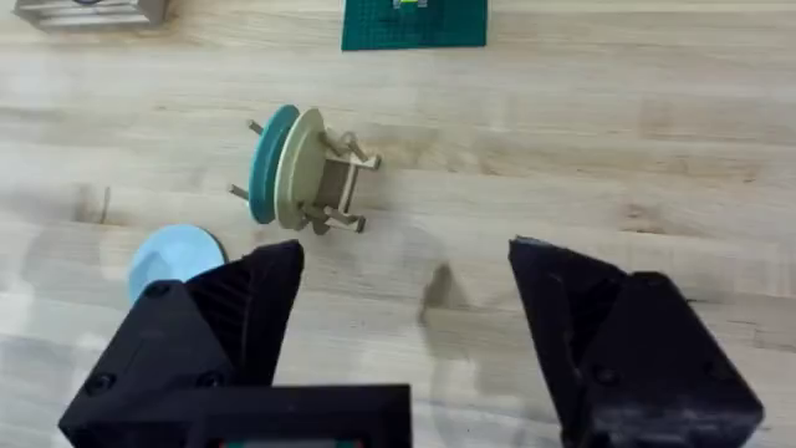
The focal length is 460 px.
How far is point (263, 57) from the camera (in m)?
0.54
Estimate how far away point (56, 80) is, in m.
0.58
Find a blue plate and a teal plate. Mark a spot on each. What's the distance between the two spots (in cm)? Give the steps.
Blue plate: pixel (180, 253), depth ≈ 50.1 cm
Teal plate: pixel (277, 128), depth ≈ 39.0 cm
Offset in the image plane ≈ 17.9 cm
Depth offset = 50.1 − 39.0 = 11.1 cm
Straight-line distance = √(offset in the image plane² + depth offset²) = √(17.9² + 11.1²) = 21.1 cm
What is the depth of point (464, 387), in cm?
42.6
